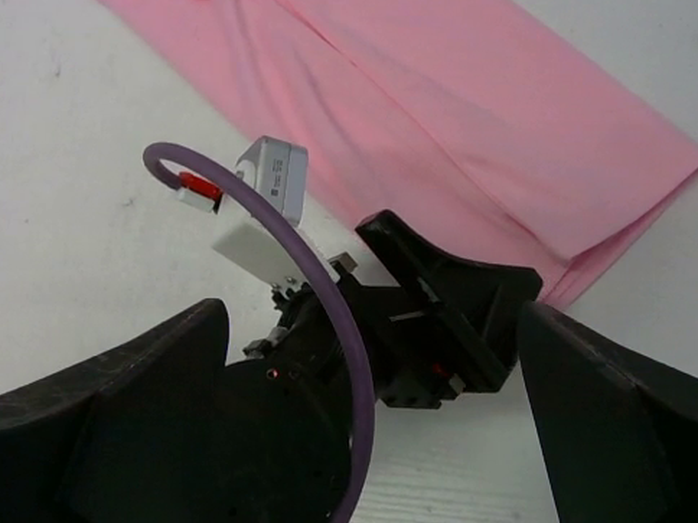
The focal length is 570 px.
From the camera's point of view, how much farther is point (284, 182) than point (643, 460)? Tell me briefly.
Roughly 18.8 cm farther from the camera.
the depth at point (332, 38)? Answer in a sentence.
I'd estimate 45.8 cm.
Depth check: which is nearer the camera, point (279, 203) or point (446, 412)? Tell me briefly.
Point (279, 203).
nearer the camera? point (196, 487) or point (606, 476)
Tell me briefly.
Going with point (606, 476).
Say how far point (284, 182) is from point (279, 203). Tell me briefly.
roughly 1.2 cm
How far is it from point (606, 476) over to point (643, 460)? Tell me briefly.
About 1.5 cm apart.
